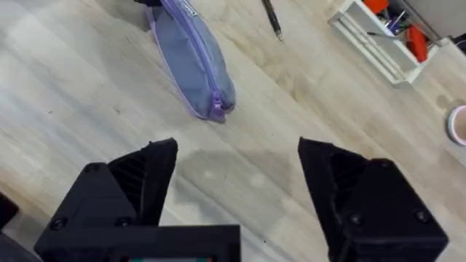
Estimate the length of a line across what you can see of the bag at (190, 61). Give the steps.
True span ≈ 8.3 cm
Opposite edges: (170, 71), (219, 48)
Apparent span = √((219 - 170)² + (71 - 48)²) = 54 px
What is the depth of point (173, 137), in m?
0.44
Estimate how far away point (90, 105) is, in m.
0.42
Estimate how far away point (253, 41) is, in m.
0.47
